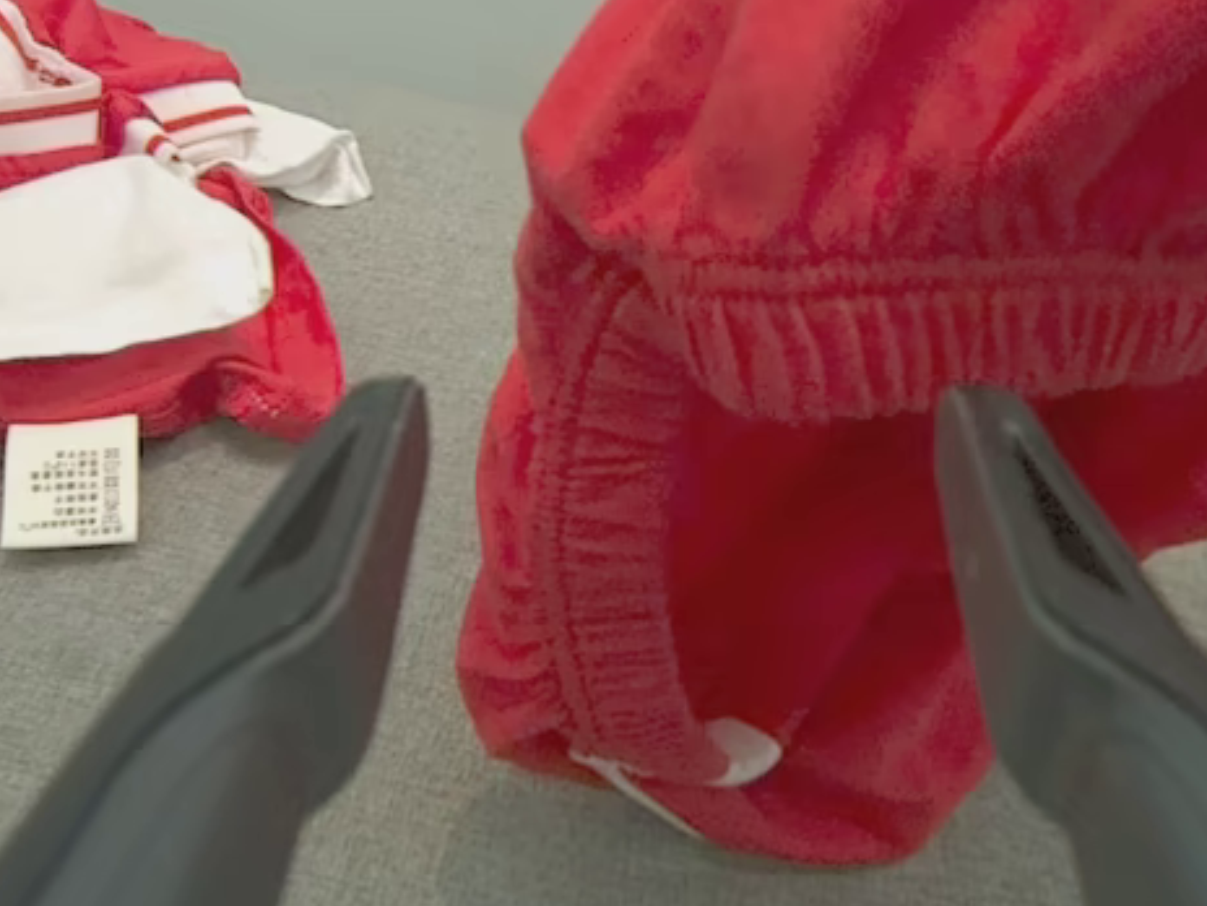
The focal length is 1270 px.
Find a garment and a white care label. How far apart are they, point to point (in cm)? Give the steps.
Garment: pixel (11, 274), depth: about 28.6 cm
White care label: pixel (71, 456), depth: about 27.2 cm
Offset in the image plane: about 4.5 cm
Depth offset = 28.6 - 27.2 = 1.4 cm
Distance = sqrt(offset in the image plane^2 + depth offset^2) = sqrt(4.5^2 + 1.4^2) = 4.7 cm
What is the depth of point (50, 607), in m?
0.254
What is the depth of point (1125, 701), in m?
0.075
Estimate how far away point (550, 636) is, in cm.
16.7
